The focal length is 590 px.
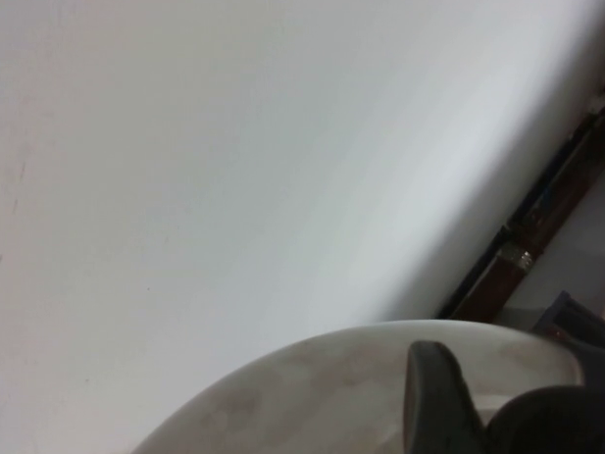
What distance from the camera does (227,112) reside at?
48.9cm

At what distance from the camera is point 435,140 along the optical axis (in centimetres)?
88.3

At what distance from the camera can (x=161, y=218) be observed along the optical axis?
1.666 feet

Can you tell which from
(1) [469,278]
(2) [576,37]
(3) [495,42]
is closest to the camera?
(3) [495,42]

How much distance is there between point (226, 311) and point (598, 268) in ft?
4.097

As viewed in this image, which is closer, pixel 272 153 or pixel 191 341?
pixel 272 153

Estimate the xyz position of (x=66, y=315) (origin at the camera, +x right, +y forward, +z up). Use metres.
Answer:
(-0.197, 0.495, -0.074)

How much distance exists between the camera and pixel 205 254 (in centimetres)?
59.5

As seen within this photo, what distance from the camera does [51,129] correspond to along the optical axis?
373 mm

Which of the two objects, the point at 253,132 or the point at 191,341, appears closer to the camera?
the point at 253,132

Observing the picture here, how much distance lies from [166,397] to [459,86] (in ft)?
1.866

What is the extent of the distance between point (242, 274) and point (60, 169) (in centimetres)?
31.0

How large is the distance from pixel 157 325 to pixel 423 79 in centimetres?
42.6

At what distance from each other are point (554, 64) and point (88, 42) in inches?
38.34

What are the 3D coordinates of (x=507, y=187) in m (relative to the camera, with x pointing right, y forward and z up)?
(0.500, 1.459, 0.096)

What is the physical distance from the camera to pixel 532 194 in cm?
165.8

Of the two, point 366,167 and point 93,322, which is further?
point 366,167

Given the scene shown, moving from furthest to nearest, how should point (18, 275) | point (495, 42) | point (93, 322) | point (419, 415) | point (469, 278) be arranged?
point (469, 278), point (495, 42), point (93, 322), point (18, 275), point (419, 415)

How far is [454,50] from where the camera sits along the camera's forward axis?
0.751 metres

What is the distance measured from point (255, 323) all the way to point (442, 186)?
453mm

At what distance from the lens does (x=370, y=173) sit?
0.777 metres

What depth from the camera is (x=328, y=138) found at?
2.102 ft

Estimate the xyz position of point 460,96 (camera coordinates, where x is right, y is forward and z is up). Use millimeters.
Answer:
(225, 852, 186)
